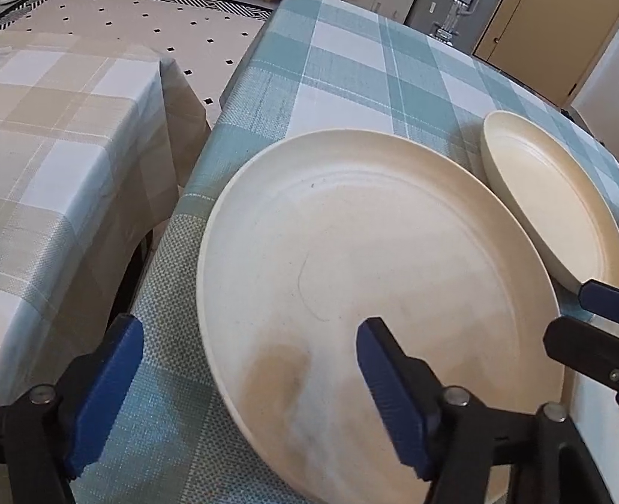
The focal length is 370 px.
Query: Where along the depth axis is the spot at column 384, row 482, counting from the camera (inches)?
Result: The spot at column 384, row 482 sits about 6.2 in away.
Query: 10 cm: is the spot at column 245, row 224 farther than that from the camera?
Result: Yes
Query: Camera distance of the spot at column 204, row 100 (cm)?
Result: Roughly 114.0 cm.
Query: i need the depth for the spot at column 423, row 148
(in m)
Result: The spot at column 423, row 148 sits about 0.262 m away.
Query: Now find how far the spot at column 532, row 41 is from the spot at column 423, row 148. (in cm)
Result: Looks like 303.0 cm.
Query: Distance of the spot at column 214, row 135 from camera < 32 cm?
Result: Yes
